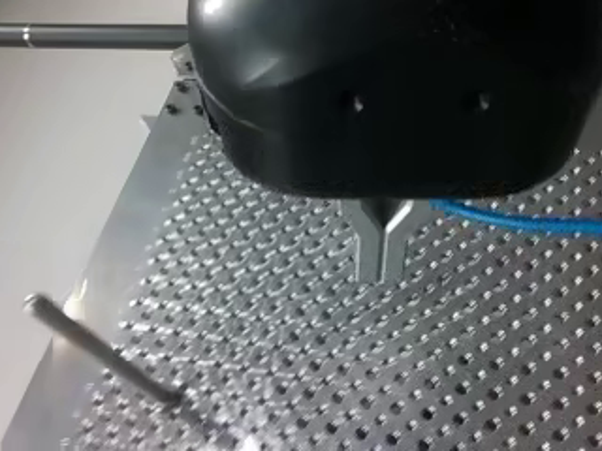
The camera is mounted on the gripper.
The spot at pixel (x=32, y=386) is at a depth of 434 millimetres.
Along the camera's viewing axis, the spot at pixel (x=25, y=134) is 633 millimetres out.
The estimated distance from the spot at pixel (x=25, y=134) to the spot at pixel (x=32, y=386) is 308 millimetres.
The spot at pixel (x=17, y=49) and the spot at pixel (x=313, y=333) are 565 millimetres apart.
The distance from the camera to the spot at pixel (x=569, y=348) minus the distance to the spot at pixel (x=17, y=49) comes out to -371 millimetres.
